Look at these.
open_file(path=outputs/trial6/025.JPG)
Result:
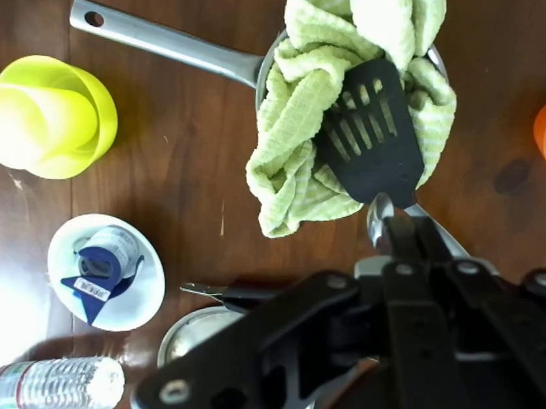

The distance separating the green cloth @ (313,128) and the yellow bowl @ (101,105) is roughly 23.3 centimeters.
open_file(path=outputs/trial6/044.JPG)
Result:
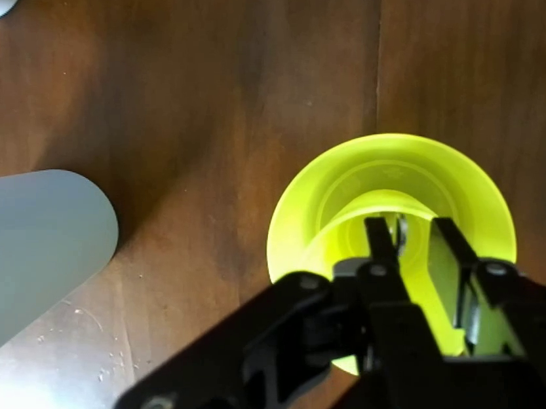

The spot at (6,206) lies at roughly 23.5 centimeters from the camera.
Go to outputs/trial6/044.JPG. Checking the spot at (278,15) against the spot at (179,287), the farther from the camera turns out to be the spot at (179,287).
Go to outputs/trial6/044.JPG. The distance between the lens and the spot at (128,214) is 30.4 centimeters.
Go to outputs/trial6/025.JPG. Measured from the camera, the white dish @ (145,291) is 53.9 centimeters away.
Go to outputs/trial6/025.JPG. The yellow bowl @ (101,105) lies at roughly 48.6 centimeters from the camera.
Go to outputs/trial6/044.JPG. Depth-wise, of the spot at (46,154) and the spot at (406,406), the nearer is the spot at (406,406).
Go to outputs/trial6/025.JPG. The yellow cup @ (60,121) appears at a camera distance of 46.2 centimeters.
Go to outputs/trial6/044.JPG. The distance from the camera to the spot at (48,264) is 24.1 centimeters.
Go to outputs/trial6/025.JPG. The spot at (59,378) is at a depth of 57.4 centimeters.
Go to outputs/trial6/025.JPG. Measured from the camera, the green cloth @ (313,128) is 36.6 centimeters away.
